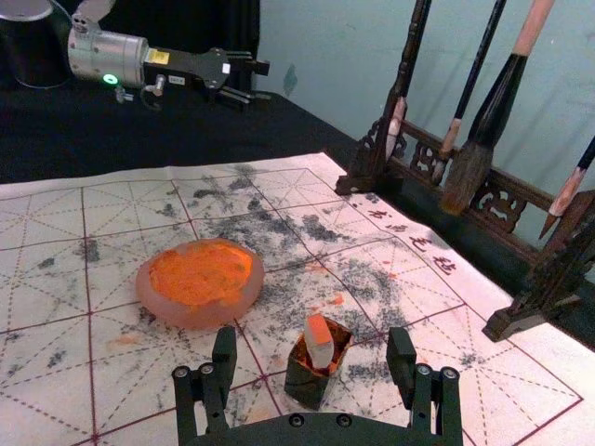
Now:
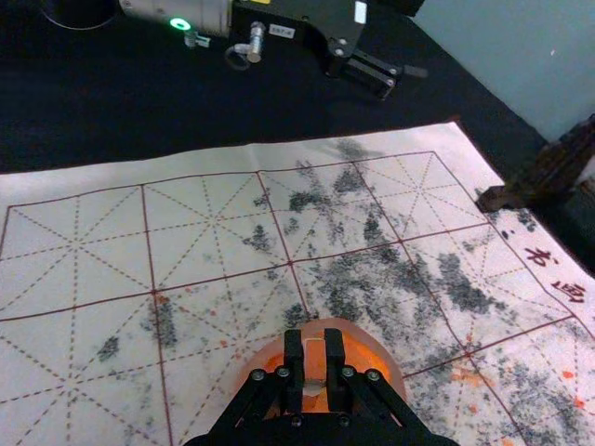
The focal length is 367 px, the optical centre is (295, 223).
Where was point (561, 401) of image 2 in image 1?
[380, 274]
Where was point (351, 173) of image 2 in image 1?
[243, 180]
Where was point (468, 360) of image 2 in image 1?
[317, 262]
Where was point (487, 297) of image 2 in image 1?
[337, 234]
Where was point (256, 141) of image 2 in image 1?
[172, 165]
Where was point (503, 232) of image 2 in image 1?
[353, 204]
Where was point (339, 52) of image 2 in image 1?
[212, 86]
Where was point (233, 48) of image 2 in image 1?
[144, 88]
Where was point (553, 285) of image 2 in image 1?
[386, 227]
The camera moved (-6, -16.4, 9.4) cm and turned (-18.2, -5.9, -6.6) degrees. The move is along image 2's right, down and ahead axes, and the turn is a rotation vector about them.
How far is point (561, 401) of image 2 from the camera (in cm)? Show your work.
Match in image 1: (380, 274)
Lens distortion: small
Corrected for the turn = (380, 274) rotated by (18.2, 5.9, 6.6) degrees = (422, 168)
Disparity in y = 168 - 401 = -233 px
Pixels from centre = 168 - 223 = -55 px
Depth = (focal length * move down - pixels from centre * move ahead) / disparity = (367 * (-16.4) - (-55) * 9.4) / (-233) = (-6018.8 - (-517)) / (-233) = -5501.8 / (-233) = 23.6 cm
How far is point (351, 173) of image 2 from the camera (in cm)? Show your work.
Match in image 1: (243, 180)
Lens distortion: small
Corrected for the turn = (243, 180) rotated by (18.2, 5.9, 6.6) degrees = (291, 50)
Disparity in y = 50 - 173 = -123 px
Pixels from centre = 50 - 223 = -173 px
Depth = (focal length * move down - pixels from centre * move ahead) / disparity = (367 * (-16.4) - (-173) * 9.4) / (-123) = (-6018.8 - (-1626.2)) / (-123) = -4392.6 / (-123) = 35.7 cm
